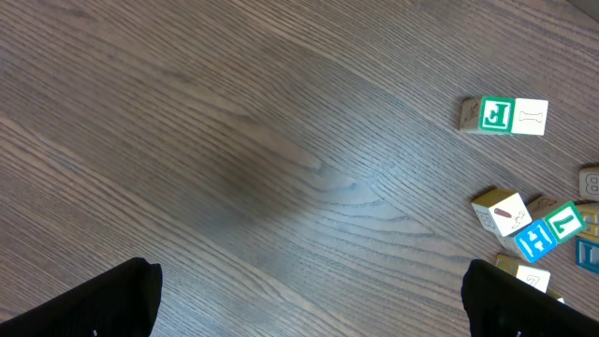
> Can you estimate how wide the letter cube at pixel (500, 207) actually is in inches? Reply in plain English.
It's about 1.5 inches across.
